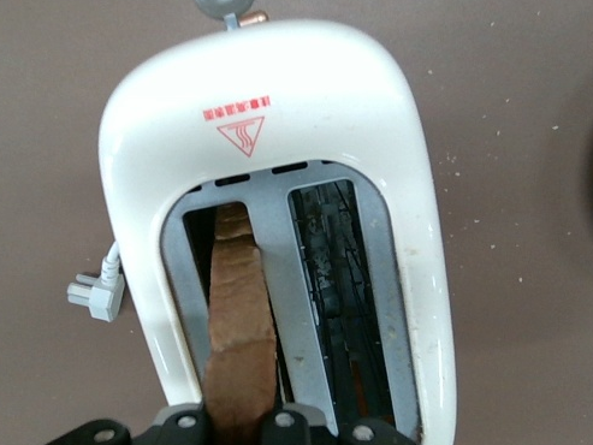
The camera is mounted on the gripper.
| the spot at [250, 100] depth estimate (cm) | 16 |
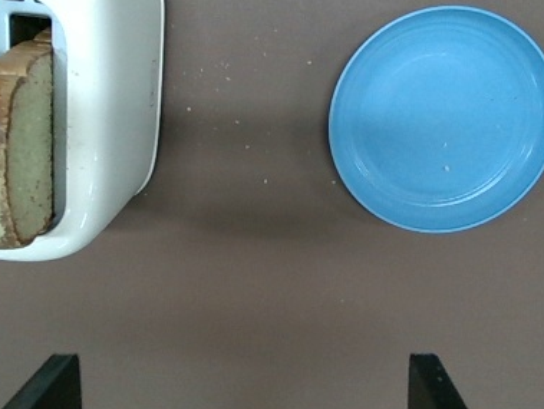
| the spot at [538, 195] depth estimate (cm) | 51 |
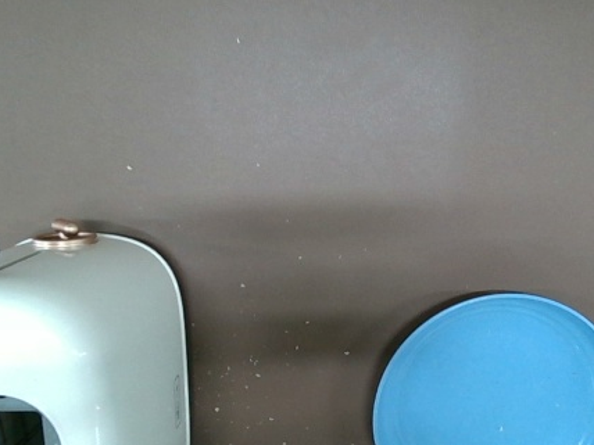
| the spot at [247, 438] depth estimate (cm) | 43 |
